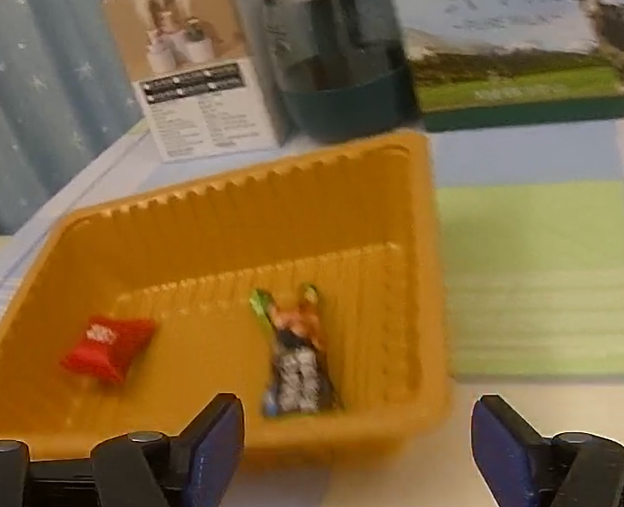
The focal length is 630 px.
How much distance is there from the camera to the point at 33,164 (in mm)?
1136

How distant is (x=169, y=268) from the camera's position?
1.492 ft

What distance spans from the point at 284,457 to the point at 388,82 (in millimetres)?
343

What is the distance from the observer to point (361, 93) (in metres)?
0.53

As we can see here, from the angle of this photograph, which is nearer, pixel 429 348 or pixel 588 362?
pixel 429 348

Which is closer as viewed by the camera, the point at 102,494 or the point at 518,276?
the point at 102,494

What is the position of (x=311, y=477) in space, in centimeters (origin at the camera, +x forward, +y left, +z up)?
(30.1, 0.1, -10.9)

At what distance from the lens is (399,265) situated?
0.40 meters

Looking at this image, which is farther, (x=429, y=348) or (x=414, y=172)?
(x=414, y=172)

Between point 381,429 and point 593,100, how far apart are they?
0.36 m

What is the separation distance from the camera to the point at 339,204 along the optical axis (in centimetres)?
41.0

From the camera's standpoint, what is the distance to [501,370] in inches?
12.51

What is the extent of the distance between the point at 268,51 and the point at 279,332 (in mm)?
323

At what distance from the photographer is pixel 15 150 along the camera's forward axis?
1.13 metres

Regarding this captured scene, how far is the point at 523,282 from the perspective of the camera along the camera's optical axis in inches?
14.26

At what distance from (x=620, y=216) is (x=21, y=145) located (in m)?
1.07

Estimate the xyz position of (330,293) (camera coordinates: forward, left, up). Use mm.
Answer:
(401, -11, -25)

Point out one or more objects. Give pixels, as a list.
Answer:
- orange tray (410, 263)
